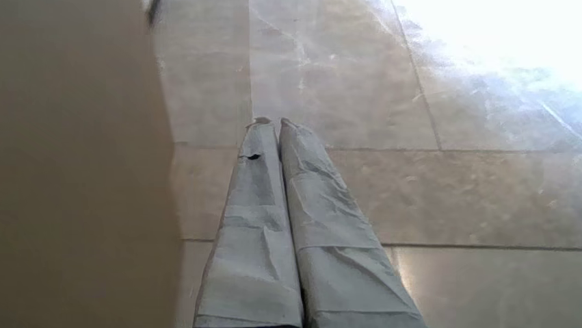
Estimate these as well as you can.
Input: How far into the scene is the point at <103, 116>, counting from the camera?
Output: 42.4 cm from the camera.
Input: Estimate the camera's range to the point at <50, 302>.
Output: Looks like 31.8 cm.
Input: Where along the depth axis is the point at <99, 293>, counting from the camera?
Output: Around 41.9 cm.
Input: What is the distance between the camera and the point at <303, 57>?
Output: Estimated at 127.9 cm.
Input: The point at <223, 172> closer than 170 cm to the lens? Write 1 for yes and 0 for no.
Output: 1
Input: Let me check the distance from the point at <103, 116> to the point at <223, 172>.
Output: They're about 57.2 cm apart.
